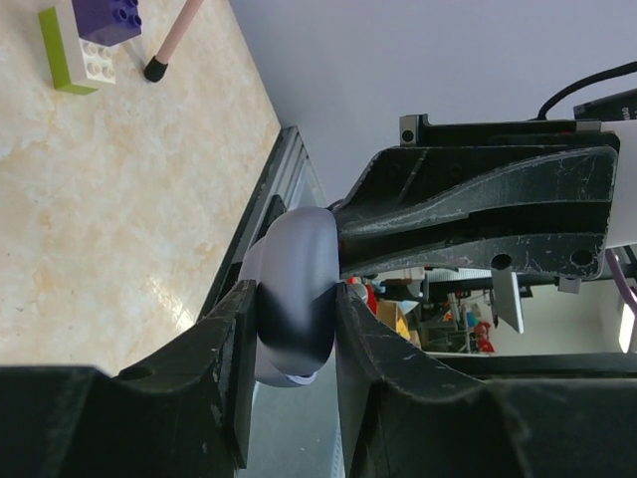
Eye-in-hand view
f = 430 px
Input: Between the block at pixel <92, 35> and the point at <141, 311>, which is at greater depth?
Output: Looks like the point at <141, 311>.
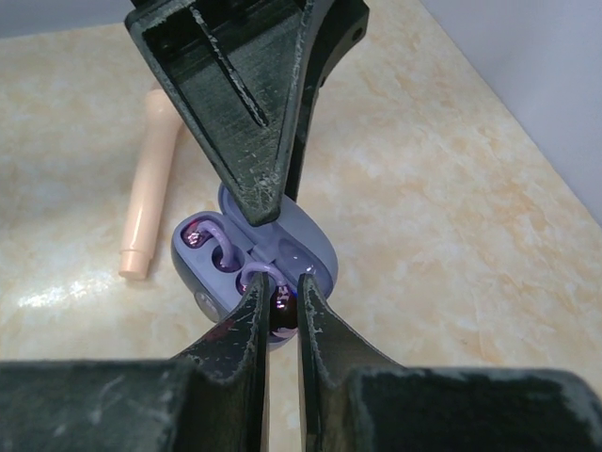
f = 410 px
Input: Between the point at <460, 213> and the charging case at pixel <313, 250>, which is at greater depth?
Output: Looks like the point at <460, 213>.
